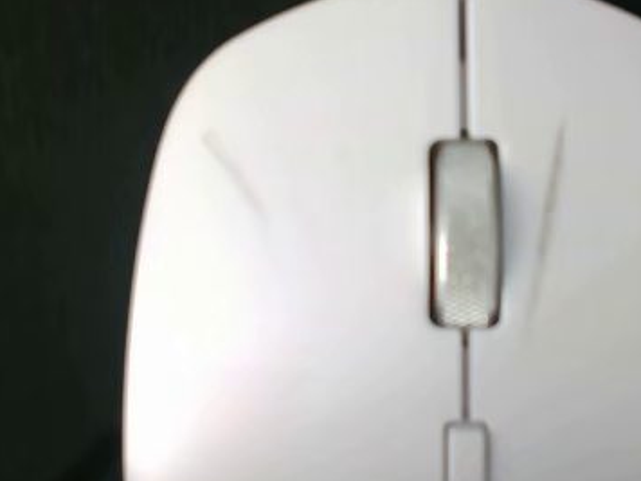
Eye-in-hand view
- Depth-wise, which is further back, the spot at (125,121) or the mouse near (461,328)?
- the spot at (125,121)
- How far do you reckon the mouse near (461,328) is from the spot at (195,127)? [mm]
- 30 mm
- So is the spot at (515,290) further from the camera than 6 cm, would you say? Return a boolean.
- true
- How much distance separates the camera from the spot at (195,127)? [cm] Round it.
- 10 cm
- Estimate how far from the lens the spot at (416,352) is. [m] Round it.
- 0.09 m
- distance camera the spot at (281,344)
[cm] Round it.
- 9 cm
